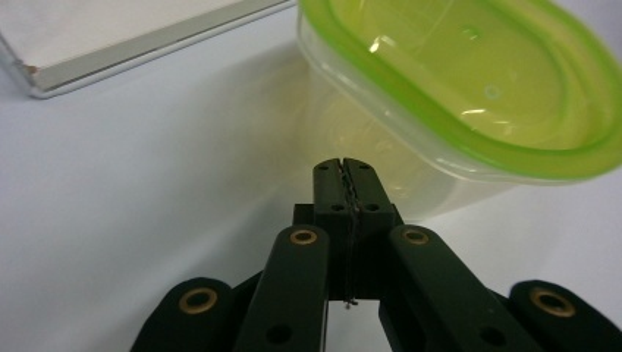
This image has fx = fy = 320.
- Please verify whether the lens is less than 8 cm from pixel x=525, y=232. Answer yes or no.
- No
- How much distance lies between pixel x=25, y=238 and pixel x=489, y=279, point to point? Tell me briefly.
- Around 16.6 cm.
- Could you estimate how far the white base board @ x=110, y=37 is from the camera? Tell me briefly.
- 12.9 cm from the camera.
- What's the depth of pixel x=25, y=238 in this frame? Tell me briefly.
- 10.2 cm or so.
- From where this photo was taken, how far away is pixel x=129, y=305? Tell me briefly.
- 9.9 cm, roughly.
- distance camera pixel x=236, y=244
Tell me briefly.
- 11.4 cm from the camera.
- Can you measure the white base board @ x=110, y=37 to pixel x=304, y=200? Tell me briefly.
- Best guess: 10.3 cm.
